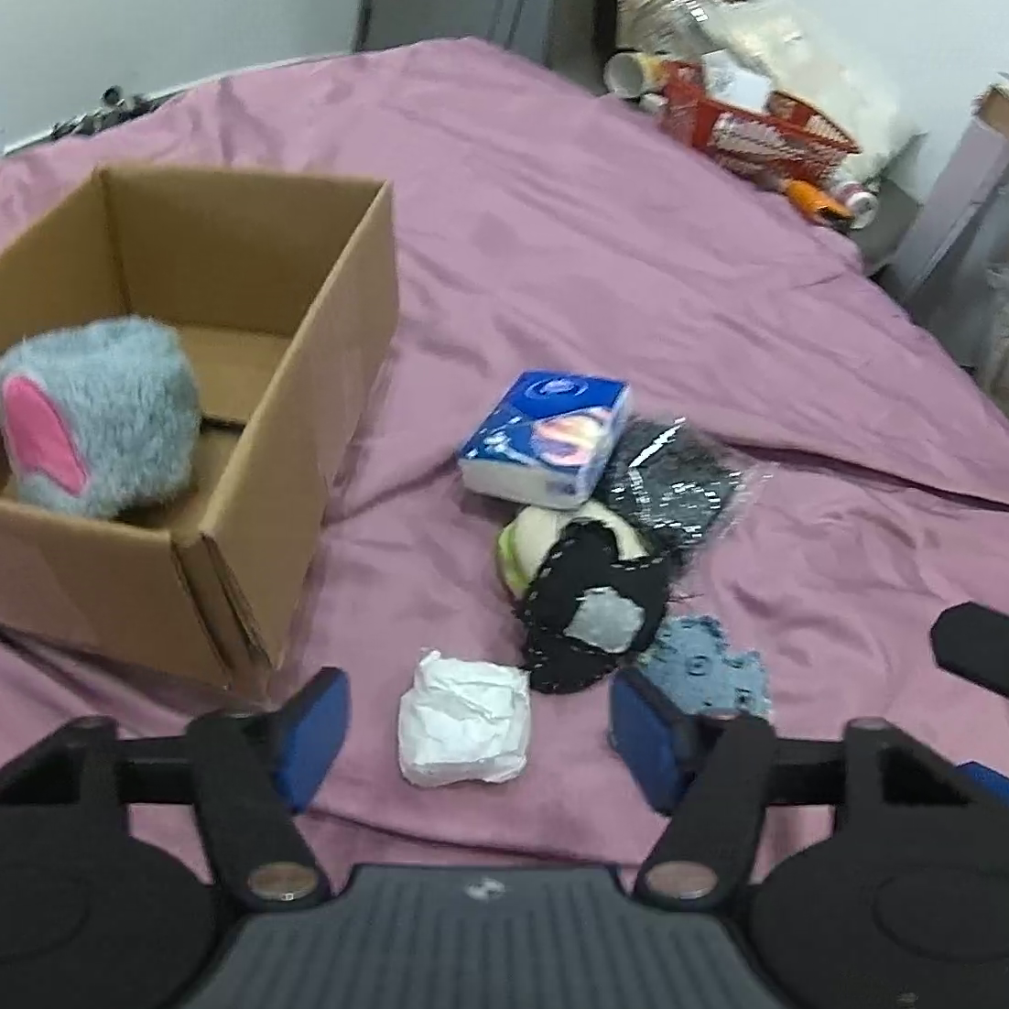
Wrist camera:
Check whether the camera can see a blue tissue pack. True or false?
True.

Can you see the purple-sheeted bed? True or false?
True.

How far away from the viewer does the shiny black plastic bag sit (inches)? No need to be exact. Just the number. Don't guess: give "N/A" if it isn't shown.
11

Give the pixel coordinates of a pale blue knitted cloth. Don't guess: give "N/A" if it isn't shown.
x=710, y=665

